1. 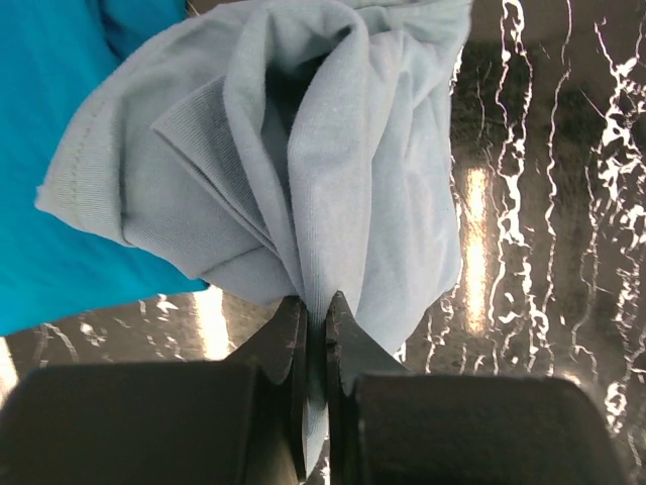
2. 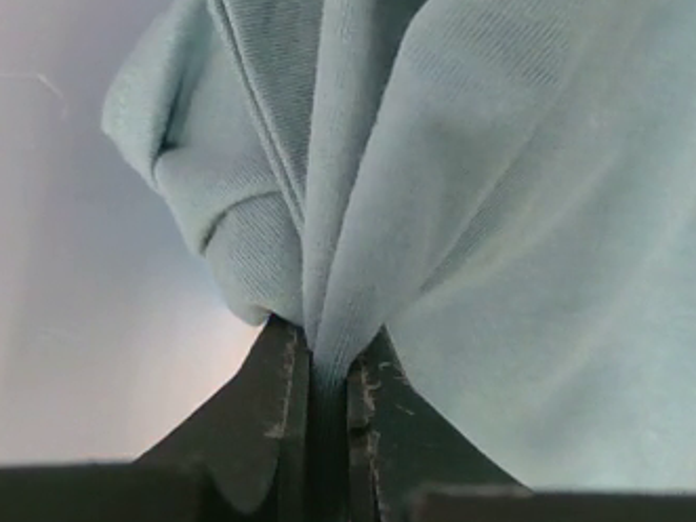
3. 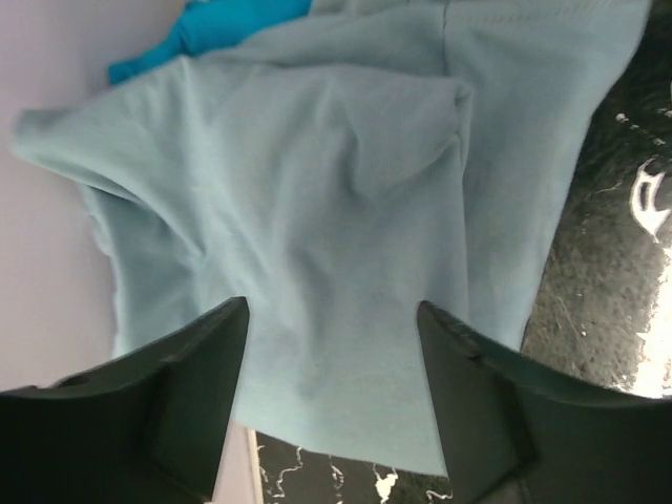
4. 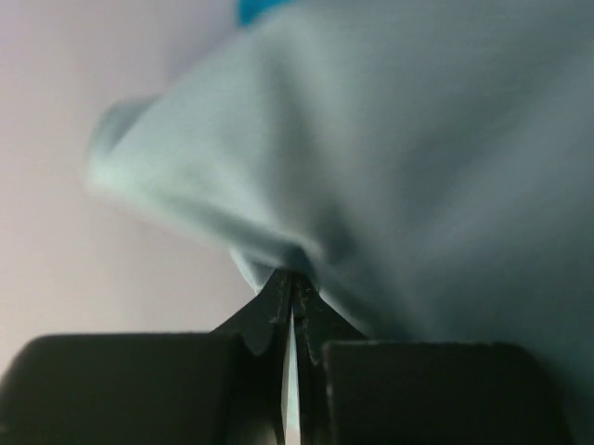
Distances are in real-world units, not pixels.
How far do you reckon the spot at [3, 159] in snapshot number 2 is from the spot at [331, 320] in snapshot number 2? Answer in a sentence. A string stretched from the spot at [3, 159] in snapshot number 2 to the spot at [331, 320] in snapshot number 2 would measure 0.136 metres.
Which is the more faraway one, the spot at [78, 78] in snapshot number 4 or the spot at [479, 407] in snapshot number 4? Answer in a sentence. Seen from the camera, of the spot at [78, 78] in snapshot number 4 and the spot at [479, 407] in snapshot number 4 the further one is the spot at [78, 78] in snapshot number 4.
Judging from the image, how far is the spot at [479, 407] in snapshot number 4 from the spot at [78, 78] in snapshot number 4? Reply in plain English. Straight-line distance, the spot at [479, 407] in snapshot number 4 to the spot at [78, 78] in snapshot number 4: 0.141 metres.
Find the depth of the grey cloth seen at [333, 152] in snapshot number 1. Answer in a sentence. From where the picture was taken, the grey cloth seen at [333, 152] in snapshot number 1 is about 0.112 metres away.
